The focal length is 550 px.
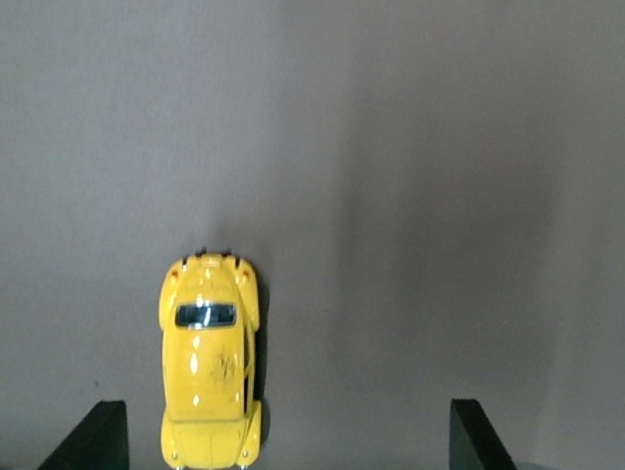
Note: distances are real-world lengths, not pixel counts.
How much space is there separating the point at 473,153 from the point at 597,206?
0.234 feet

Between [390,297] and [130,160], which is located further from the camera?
[390,297]

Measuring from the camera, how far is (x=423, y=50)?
9.87 inches

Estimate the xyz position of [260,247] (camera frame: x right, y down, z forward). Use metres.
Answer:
(-0.025, 0.006, 0.266)

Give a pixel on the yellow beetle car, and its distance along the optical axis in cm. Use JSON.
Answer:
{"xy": [209, 362], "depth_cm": 23.7}

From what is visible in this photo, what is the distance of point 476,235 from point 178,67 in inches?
6.45

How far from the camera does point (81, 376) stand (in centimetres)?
27.5

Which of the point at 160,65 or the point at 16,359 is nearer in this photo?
the point at 160,65

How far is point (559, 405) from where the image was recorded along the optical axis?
294 millimetres

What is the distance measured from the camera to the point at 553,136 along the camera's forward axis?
0.863 feet

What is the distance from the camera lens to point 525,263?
27.6cm

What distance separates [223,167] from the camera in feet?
0.843

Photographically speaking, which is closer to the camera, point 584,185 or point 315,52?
point 315,52

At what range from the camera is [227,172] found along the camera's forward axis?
25.8 cm

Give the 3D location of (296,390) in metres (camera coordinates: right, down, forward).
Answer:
(-0.008, 0.078, 0.283)

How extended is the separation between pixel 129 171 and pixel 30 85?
57 millimetres

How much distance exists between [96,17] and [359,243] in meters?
0.159

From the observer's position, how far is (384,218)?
26.7 centimetres
